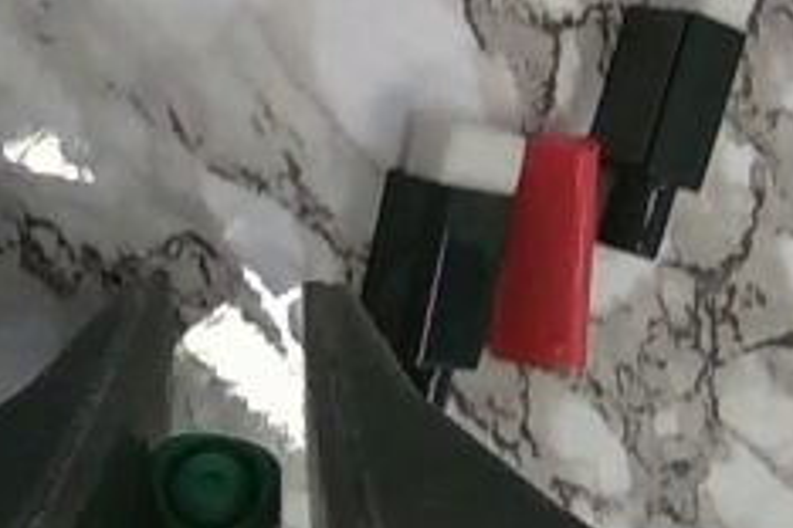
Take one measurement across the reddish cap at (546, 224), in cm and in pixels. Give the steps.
Real size ≈ 3.0 cm
Endpoints: (537, 366), (552, 136)
Apparent size = √((552 - 537)² + (366 - 136)²) = 230 px
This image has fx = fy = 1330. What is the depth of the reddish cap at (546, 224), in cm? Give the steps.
Distance from the camera = focal length × real size / apparent size = 1330 × 3.0 / 230 = 17.3 cm
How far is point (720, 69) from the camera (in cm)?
17.6
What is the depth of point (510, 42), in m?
0.176
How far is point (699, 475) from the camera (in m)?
0.204
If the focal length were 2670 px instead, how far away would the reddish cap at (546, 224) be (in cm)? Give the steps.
Distance from the camera = focal length × real size / apparent size = 2670 × 3.0 / 230 = 34.8 cm
